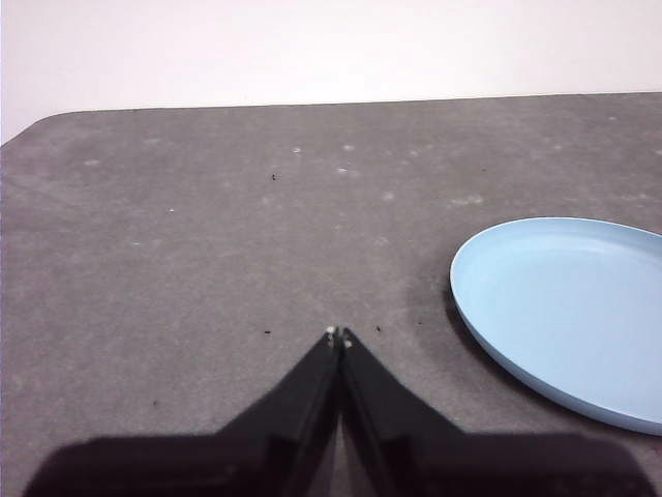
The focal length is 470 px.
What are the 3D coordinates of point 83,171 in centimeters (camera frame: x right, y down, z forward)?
(-28.2, -8.6, 52.1)

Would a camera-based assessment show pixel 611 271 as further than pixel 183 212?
No

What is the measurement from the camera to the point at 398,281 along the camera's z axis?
353 millimetres

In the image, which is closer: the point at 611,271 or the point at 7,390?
the point at 7,390

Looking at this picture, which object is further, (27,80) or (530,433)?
(27,80)

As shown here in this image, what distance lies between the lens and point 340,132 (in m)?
0.64

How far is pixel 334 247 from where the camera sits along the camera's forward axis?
392 millimetres

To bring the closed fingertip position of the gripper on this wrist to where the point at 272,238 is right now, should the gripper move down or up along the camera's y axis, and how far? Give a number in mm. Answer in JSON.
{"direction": "up", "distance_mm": 36}

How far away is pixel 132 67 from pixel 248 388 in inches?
23.70

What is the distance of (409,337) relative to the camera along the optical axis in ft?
0.99

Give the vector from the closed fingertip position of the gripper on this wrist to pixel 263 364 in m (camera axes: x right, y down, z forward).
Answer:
(-0.045, 0.042, 0.148)

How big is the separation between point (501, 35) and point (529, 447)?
796 millimetres

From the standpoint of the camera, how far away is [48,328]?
0.31 metres

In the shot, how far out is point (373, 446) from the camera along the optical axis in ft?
0.26

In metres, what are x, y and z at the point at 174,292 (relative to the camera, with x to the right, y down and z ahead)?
(-0.119, 0.031, 0.340)

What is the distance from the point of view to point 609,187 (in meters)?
0.49

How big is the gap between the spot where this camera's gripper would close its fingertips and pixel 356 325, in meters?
0.18

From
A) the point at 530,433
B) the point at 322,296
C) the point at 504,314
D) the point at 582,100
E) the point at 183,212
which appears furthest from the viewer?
the point at 582,100

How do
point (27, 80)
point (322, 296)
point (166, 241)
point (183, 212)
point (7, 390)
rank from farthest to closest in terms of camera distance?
point (27, 80) → point (183, 212) → point (166, 241) → point (322, 296) → point (7, 390)

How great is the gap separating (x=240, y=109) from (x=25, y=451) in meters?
0.58

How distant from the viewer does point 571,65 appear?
0.77 meters

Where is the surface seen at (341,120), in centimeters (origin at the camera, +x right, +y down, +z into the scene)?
(0.4, -18.5, 67.7)

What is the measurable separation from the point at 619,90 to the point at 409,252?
25.68 inches

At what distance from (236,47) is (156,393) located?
1.887 ft

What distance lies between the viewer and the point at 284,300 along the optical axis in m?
0.33

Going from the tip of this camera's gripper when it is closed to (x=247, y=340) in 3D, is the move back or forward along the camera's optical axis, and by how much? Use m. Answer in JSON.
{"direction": "forward", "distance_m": 0.166}

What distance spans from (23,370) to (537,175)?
1.623ft
